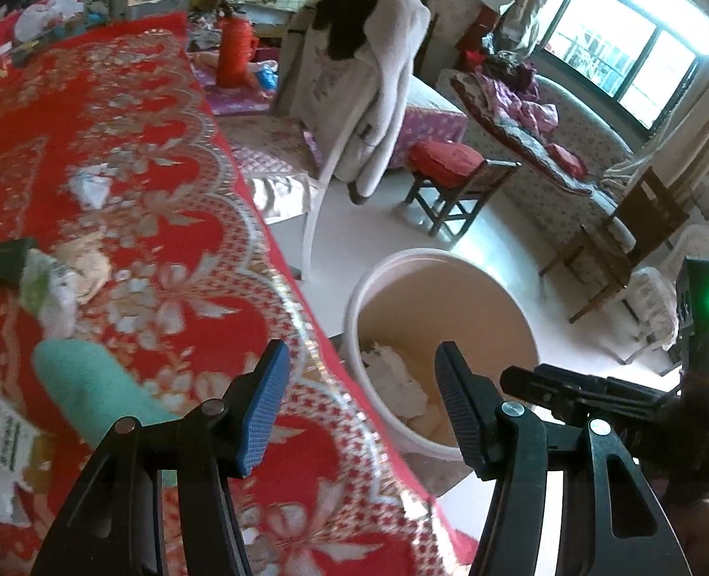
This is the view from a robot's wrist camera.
Say the depth of the pale coat at x=366, y=82. Use inches. Round it. Spell it out. Answer: Twenty-two inches.
Say the depth of the red-cushioned stool at x=455, y=178. Use inches. Round it. Spell it out. Answer: Forty-eight inches.
Say the depth of the spot at pixel x=126, y=318. Use inches. Round it. Spell it out. Answer: Eight inches.
